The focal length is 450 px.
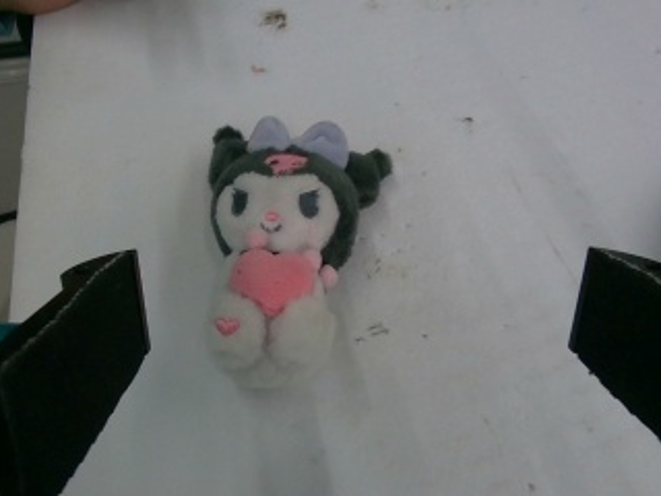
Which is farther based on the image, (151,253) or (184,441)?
(151,253)

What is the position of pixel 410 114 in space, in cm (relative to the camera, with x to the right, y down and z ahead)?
(4.8, -8.1, 27.4)

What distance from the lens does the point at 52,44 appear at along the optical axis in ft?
0.985

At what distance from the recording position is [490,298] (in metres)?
0.215

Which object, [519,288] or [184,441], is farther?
[519,288]

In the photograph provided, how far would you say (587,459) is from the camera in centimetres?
18.1

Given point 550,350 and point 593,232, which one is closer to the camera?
point 550,350

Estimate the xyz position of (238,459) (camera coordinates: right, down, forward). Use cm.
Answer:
(-3.6, 8.4, 17.5)

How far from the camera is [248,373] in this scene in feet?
0.523

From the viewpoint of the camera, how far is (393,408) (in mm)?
188

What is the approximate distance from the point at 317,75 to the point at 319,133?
10.2 cm

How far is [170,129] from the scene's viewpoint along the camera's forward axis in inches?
10.33

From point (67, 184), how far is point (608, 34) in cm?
36.6

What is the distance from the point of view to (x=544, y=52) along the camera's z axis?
0.308 metres

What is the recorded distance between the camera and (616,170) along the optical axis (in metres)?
0.258

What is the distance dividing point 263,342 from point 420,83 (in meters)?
0.208

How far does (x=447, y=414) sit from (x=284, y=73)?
222 mm

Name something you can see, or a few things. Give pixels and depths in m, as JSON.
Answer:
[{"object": "toy", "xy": [284, 249], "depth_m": 0.172}]
